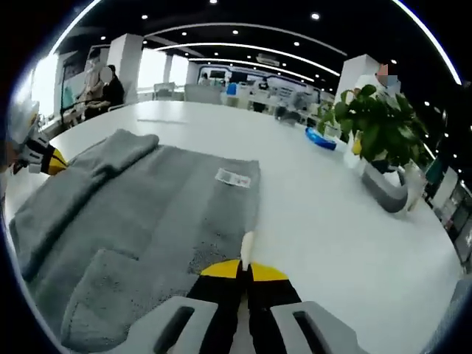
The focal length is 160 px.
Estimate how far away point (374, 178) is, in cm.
28.3
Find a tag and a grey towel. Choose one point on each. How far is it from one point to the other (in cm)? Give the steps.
Tag: pixel (223, 176), depth ≈ 19.8 cm
Grey towel: pixel (140, 206), depth ≈ 13.2 cm
Gap in the image plane ≈ 8.5 cm
Depth gap = 19.8 − 13.2 = 6.6 cm
Distance = √(gap in the image plane² + depth gap²) = √(8.5² + 6.6²) = 10.8 cm
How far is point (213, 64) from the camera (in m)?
4.745
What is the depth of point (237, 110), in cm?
82.9
